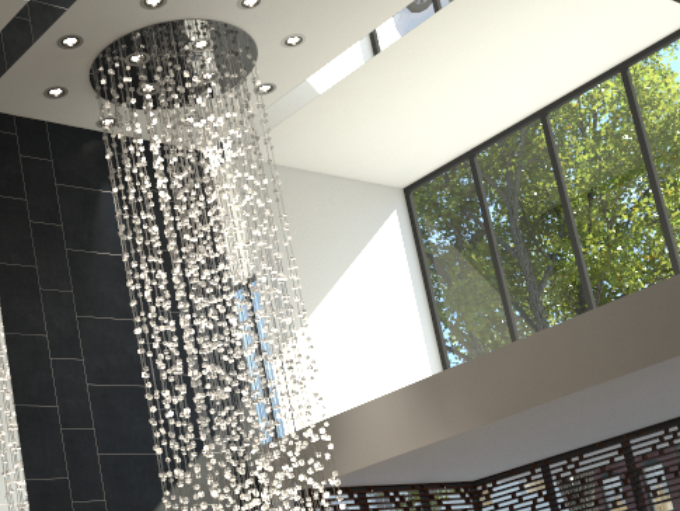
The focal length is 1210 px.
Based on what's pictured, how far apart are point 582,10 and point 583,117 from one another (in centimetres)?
148

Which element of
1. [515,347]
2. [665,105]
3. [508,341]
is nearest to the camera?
[515,347]

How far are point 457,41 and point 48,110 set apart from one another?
3317mm

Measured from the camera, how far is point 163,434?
877cm

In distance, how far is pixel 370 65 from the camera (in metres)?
10.2

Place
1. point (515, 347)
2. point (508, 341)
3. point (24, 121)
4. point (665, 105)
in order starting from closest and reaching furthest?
1. point (515, 347)
2. point (24, 121)
3. point (665, 105)
4. point (508, 341)

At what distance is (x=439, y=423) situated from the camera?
30.1 feet

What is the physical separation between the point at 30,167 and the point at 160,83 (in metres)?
1.30

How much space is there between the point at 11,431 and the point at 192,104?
2693 mm

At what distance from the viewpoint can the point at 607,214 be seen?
36.5 ft

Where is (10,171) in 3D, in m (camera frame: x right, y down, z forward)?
(-2.56, -0.64, 9.41)

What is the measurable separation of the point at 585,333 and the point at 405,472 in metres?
2.62

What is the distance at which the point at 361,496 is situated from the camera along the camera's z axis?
10.7m

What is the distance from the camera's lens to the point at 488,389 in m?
8.90

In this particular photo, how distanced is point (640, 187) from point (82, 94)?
4833 mm

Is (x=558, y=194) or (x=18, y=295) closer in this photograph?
(x=18, y=295)

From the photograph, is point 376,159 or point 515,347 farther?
point 376,159

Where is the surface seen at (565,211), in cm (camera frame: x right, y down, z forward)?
(204, -37, 1141)

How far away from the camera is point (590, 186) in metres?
11.3

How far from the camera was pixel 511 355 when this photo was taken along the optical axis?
28.9 ft

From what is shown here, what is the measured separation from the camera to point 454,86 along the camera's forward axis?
10.9m

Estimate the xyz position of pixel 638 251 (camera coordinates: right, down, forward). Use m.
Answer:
(2.57, 0.00, 10.86)

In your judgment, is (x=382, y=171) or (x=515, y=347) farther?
(x=382, y=171)
